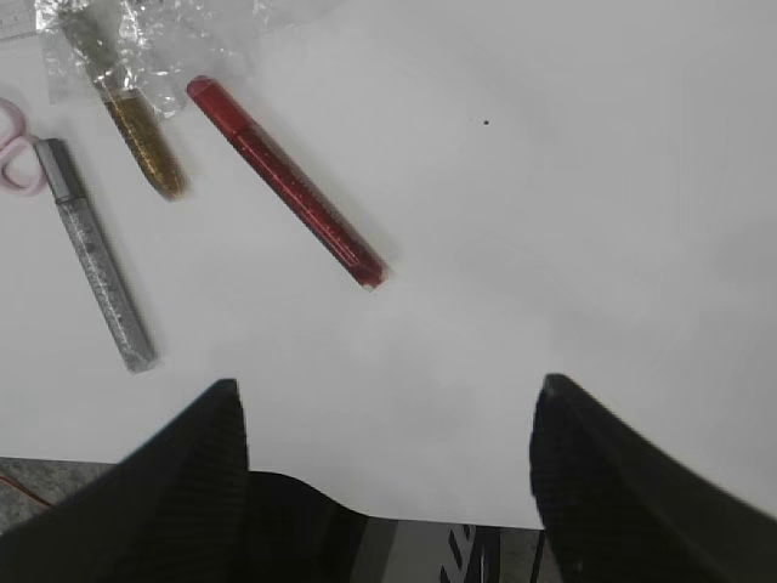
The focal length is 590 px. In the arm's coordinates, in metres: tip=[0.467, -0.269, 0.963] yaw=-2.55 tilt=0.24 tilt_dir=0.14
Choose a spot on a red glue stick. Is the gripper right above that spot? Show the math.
Red glue stick: pixel (285, 182)
Spot straight below the gripper: (457, 210)
Error right in the picture ≈ -0.081 m
Error up in the picture ≈ 0.011 m
Picture right, in the arm's axes = (cos(yaw), sin(yaw)) = (cos(-2.55), sin(-2.55)) = (-0.830, -0.558)
Picture up, in the arm's axes = (-sin(yaw), cos(yaw)) = (0.558, -0.830)
Move = error right · picture right + error up · picture up = -0.081 · (-0.830, -0.558) + 0.011 · (0.558, -0.830) = (0.073, 0.036) m
New position = tip + move = (0.467, -0.269) + (0.073, 0.036) = (0.540, -0.233) m
Distance to move = √(0.073² + 0.036²) = 0.081 m
Lined up (within 0.02 m)? 0.081 ≥ 0.02, so no
